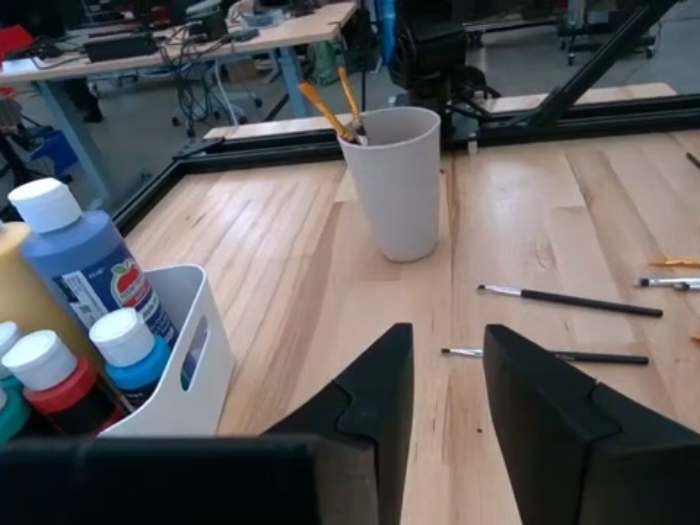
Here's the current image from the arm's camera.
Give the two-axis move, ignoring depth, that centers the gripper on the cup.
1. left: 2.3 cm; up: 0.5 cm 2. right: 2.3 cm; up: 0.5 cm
1.
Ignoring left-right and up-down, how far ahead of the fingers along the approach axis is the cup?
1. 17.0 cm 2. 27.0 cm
2.
